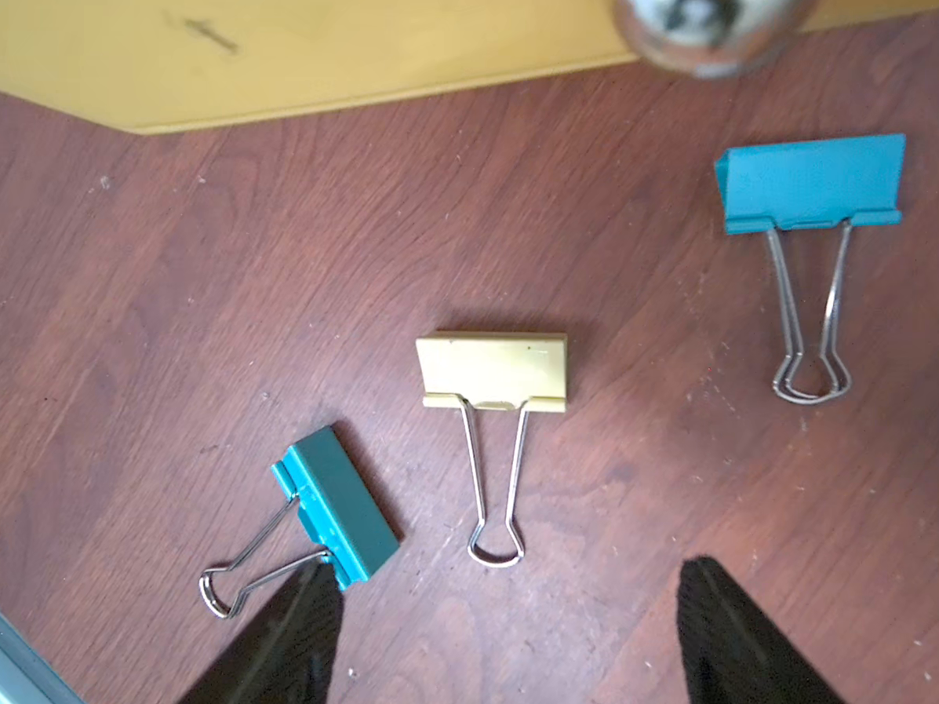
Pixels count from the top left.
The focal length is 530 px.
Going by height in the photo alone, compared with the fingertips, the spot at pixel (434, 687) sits lower.
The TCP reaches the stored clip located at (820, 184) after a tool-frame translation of 96 mm to the right, 42 mm up and 102 mm forward.
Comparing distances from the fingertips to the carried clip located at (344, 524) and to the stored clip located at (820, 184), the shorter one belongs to the carried clip.
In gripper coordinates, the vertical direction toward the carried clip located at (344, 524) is down.
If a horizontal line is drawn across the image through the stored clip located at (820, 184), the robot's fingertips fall below it.
